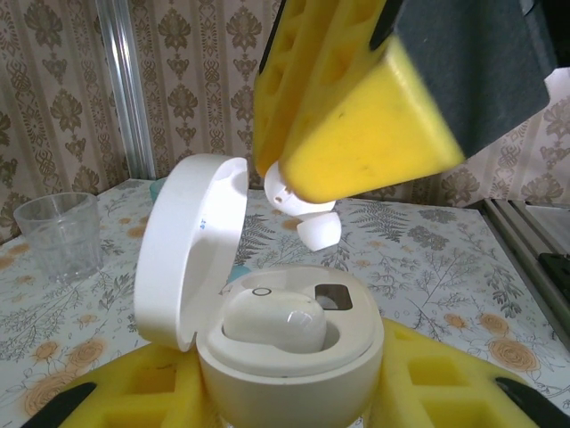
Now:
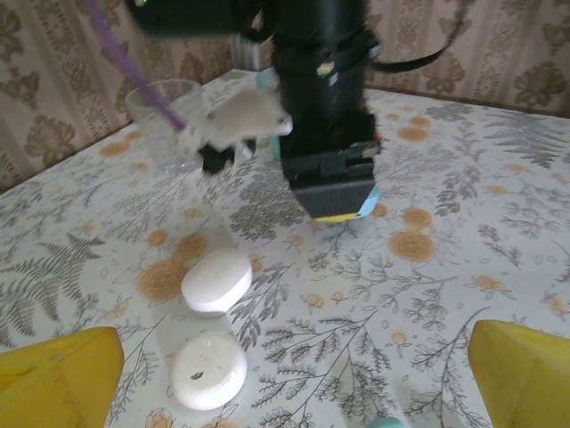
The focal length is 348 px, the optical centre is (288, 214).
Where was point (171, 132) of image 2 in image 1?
[63, 242]
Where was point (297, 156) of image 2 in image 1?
moved
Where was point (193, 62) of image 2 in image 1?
[88, 175]
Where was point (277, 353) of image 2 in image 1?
out of view
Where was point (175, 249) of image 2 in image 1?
[66, 359]
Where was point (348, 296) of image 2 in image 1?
hidden
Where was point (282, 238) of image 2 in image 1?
hidden
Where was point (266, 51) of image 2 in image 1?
[161, 162]
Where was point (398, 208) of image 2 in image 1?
hidden
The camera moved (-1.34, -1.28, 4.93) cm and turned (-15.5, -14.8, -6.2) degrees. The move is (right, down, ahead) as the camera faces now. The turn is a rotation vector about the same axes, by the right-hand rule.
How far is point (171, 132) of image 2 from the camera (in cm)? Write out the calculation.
In image 1: (63, 242)
Lens distortion: small
With the camera's turn undone = (63, 242) rotated by (15.5, 14.8, 6.2) degrees = (175, 131)
Parallax in x = 175 − 171 = 4 px, too small to triangulate
Depth ≈ 38.7 cm
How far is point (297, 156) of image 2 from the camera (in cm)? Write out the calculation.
In image 1: it moved, so can't triangulate
Depth ≈ 21.3 cm
